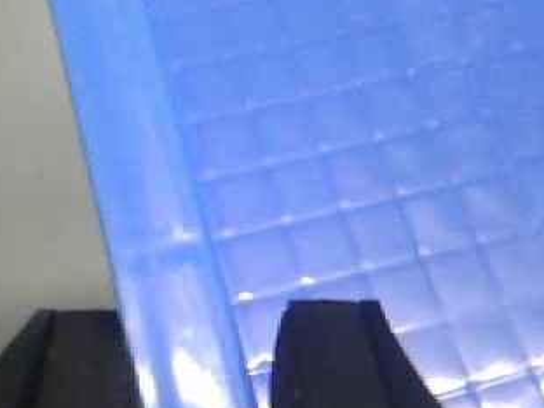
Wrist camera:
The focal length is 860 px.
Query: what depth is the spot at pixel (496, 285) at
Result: 29.5 centimeters
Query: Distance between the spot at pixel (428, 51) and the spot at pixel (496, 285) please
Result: 8.7 centimeters
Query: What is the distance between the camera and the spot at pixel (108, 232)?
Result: 12.2 centimeters
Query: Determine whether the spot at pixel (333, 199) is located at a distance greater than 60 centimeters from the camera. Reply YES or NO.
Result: NO
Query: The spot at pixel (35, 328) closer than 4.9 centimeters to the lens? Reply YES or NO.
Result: NO
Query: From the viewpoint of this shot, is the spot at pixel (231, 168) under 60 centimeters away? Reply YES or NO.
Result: YES
